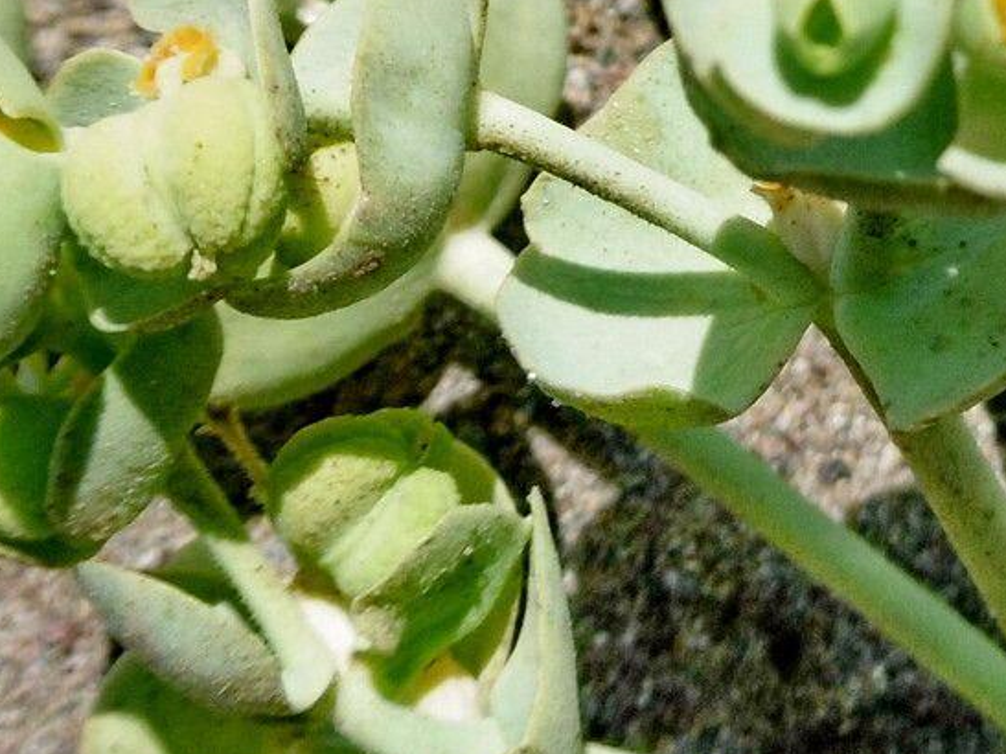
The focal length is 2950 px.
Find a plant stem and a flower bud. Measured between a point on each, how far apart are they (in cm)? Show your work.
Plant stem: at (832, 559), depth ≈ 12.3 cm
Flower bud: at (400, 534), depth ≈ 11.2 cm
Gap across the image ≈ 1.7 cm
Depth gap = 12.3 - 11.2 = 1.1 cm
Distance = √(gap across the image² + depth gap²) = √(1.7² + 1.1²) = 2.0 cm
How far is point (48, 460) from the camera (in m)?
0.11
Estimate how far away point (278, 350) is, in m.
0.12
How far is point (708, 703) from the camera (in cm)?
13.8
